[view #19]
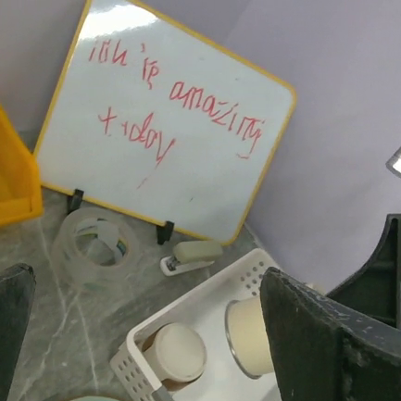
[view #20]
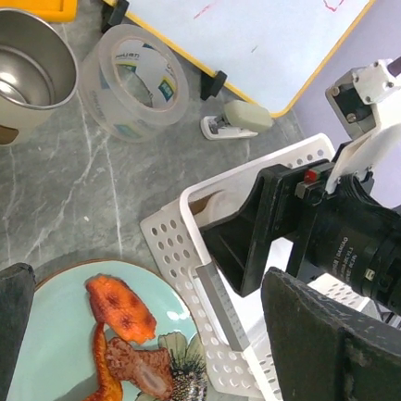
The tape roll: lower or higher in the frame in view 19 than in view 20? lower
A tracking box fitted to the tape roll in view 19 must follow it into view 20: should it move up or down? up
